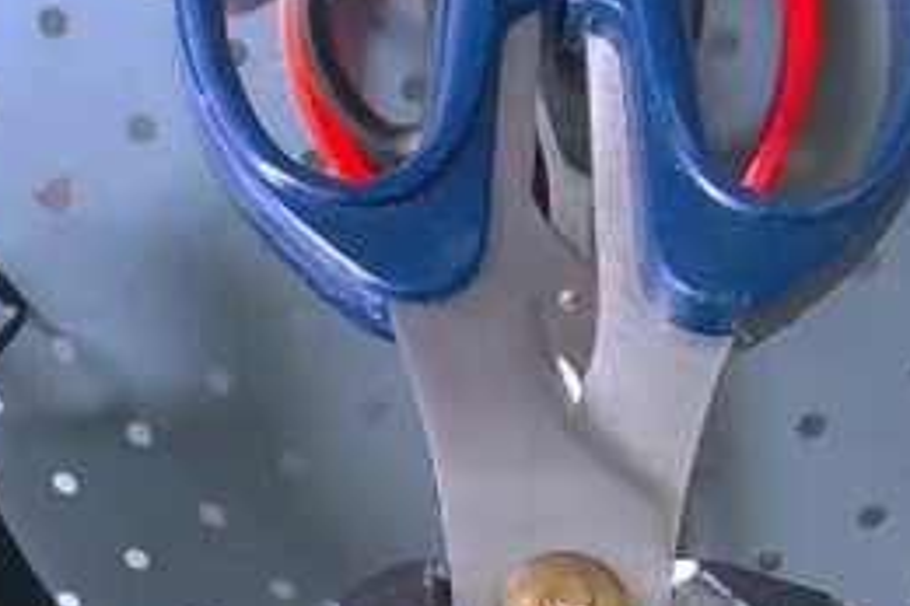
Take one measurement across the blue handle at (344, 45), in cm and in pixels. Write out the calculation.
Physical size: about 2.5 cm
Edge pixels: (183, 45), (498, 45)
Size in the image = 498 - 183 = 315 px
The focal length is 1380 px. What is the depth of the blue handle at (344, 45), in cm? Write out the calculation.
Distance = focal length * physical size / size in the image = 1380 * 2.5 / 315 = 11.0 cm
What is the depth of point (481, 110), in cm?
10.7
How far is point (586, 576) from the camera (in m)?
0.096
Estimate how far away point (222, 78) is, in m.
0.107
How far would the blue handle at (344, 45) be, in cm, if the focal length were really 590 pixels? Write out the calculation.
Distance = focal length * physical size / size in the image = 590 * 2.5 / 315 = 4.7 cm
